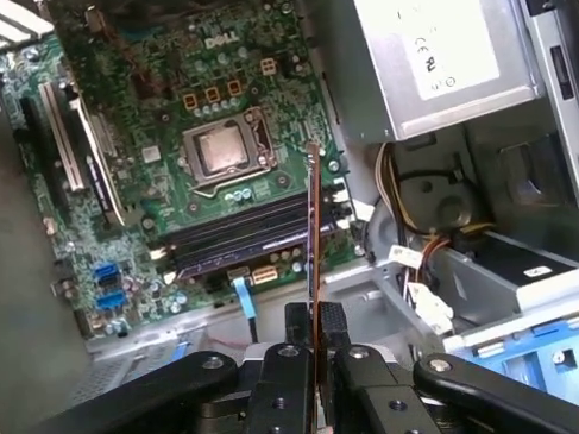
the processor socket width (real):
4.6cm
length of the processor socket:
6.7cm
